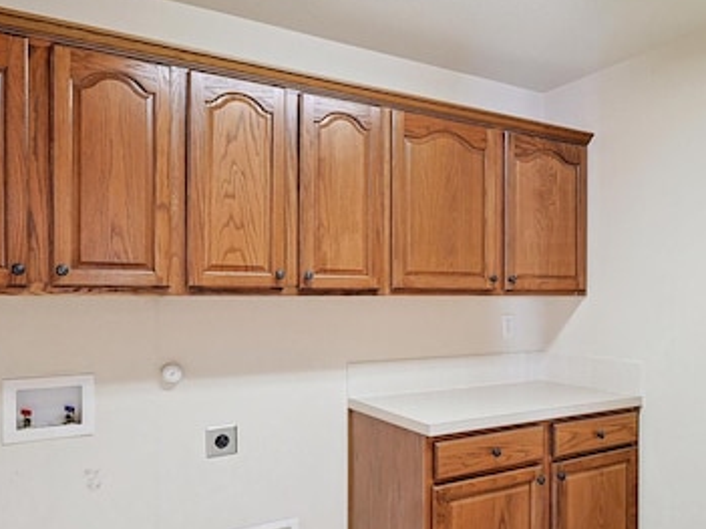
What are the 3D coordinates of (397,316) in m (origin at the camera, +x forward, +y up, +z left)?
(2.80, -0.25, -0.22)

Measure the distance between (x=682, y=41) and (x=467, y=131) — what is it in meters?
1.01

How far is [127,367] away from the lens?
2.27 m

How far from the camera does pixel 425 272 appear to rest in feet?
8.12

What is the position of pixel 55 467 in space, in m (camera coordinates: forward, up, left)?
(2.15, -0.71, 1.02)

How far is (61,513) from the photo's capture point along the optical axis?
2145 mm

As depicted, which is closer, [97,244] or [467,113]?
[97,244]

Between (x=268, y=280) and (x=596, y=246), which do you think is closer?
(x=268, y=280)

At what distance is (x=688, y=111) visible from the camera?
2.46m

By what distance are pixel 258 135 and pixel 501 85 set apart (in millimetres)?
1564

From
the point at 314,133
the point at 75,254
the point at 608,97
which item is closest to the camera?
the point at 75,254

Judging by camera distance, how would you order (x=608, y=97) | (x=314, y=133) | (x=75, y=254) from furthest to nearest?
(x=608, y=97) > (x=314, y=133) > (x=75, y=254)

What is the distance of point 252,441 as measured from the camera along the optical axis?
2.46m

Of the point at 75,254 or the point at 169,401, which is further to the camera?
the point at 169,401

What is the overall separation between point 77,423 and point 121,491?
300mm

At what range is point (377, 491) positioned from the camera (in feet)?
7.95

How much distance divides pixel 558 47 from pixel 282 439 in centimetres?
211

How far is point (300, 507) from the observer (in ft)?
8.31

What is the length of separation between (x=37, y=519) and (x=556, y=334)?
2.45 m

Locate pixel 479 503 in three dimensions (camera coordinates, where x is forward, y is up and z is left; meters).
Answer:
(2.18, -0.92, -0.49)

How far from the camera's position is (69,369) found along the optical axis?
2.18 m

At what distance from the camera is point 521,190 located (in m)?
2.72

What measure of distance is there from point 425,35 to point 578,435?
184 cm
